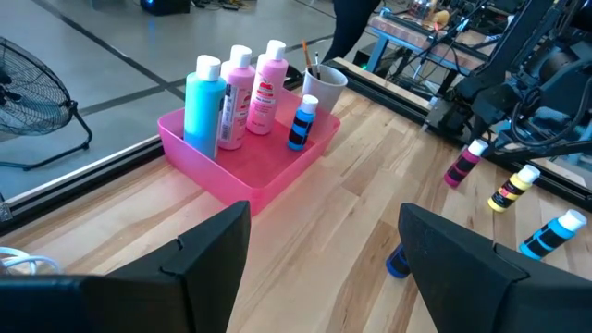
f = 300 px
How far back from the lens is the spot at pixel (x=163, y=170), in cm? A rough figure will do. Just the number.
43
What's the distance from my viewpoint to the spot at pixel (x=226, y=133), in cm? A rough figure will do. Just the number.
47
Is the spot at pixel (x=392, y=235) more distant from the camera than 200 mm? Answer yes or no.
Yes
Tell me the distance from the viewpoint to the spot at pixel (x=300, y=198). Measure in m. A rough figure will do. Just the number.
0.46
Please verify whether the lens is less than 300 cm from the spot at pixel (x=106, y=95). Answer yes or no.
Yes
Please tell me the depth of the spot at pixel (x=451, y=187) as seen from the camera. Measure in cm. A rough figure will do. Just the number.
59
